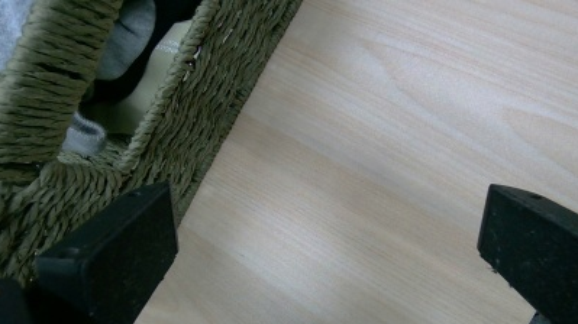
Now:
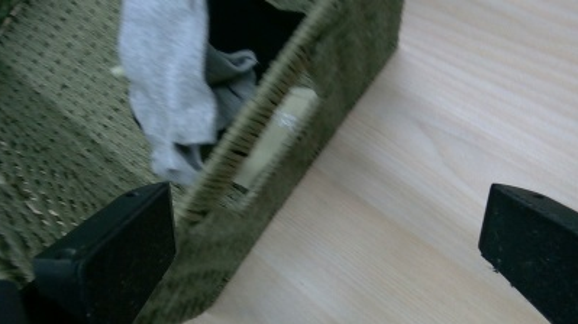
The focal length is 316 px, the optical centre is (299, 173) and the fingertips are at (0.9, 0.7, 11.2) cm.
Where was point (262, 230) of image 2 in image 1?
[191, 198]
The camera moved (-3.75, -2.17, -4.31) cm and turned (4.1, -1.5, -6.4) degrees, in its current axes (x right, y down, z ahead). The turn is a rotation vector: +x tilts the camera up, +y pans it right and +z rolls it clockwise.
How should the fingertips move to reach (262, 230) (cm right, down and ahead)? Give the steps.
Same point in image 1: (191, 198)
Lens distortion: small
Corrected for the turn = (191, 198) rotated by (-4.1, 1.5, 6.4) degrees = (196, 209)
Parallax in x = 196 - 262 = -66 px
Pixels from centre = 196 - 299 = -103 px
Depth = (focal length * move right - pixels from centre * move ahead) / parallax = (316 * (-3.75) - (-103) * (-4.31)) / (-66) = (-1185 - 443.93) / (-66) = -1628.93 / (-66) = 24.7 cm
Right of the camera = (x - centre x) * depth / focal length = (262 - 299) * 24.7 / 316 = -2.9 cm
Down from the camera = (y - centre y) * depth / focal length = (230 - 173) * 24.7 / 316 = 4.5 cm
Offset = (right, down, depth) - fingertips = (-2.9, 4.5, 24.7) - (0.9, 0.7, 11.2) = (-3.8, 3.8, 13.5) cm
Is that point where the fingertips would close? no
